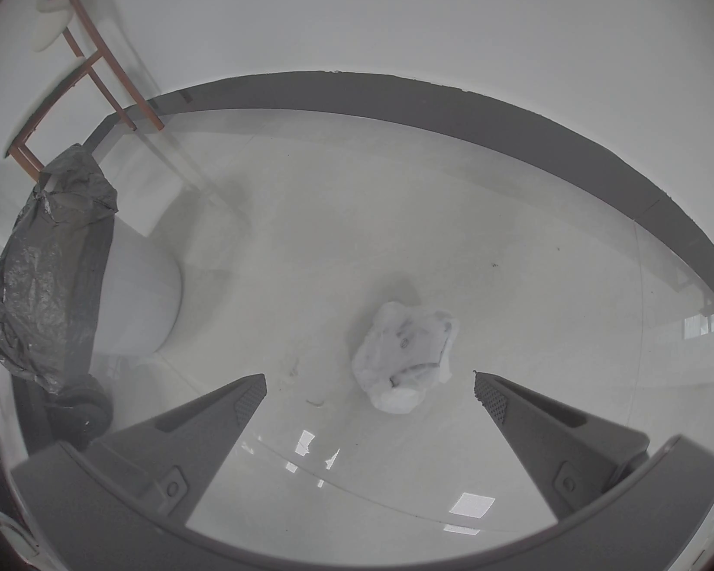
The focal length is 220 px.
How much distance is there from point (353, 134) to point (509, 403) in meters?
0.404

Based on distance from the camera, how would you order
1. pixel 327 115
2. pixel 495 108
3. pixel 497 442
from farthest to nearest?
pixel 327 115, pixel 495 108, pixel 497 442

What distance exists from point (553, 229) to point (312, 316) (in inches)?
13.13

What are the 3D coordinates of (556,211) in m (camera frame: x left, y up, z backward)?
(-0.284, 0.100, -0.240)

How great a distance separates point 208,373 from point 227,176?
32.8 cm

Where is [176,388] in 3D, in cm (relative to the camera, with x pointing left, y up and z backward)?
(25.4, -14.9, -25.4)

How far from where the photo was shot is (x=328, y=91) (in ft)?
1.055

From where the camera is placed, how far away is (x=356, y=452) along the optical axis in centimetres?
20.4

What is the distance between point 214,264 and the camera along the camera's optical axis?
0.298 meters

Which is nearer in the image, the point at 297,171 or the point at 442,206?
the point at 442,206

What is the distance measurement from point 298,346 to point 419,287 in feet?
0.492

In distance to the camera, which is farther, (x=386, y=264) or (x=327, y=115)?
(x=327, y=115)

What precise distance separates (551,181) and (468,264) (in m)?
0.218

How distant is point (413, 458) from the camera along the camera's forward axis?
0.636 ft

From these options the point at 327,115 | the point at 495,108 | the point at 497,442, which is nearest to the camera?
the point at 497,442

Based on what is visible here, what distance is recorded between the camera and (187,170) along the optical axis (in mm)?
383

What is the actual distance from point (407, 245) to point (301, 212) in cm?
15.1

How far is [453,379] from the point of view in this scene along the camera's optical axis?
8.32 inches

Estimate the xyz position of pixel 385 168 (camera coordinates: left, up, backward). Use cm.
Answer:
(-4.0, 16.9, -29.8)

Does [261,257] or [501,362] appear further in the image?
[261,257]

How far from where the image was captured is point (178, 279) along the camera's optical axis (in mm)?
285

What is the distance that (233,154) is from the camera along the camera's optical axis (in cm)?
36.8

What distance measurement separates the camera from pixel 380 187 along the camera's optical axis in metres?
0.290
